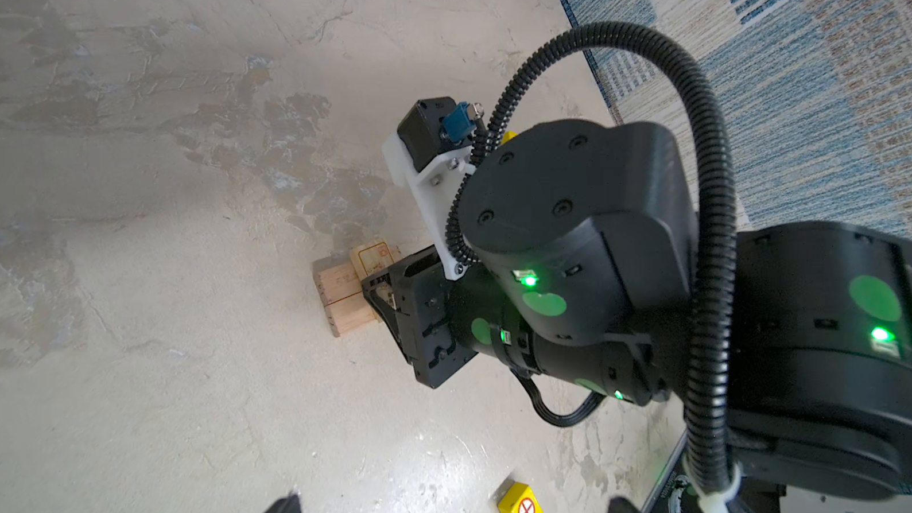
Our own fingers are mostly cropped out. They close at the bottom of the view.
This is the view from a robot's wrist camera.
- Exercise: find the lateral displacement from the fingertips to the yellow cube at (519, 508). Give it in cm. Answer in JSON. Use signs: + is right.
- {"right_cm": 6.1}
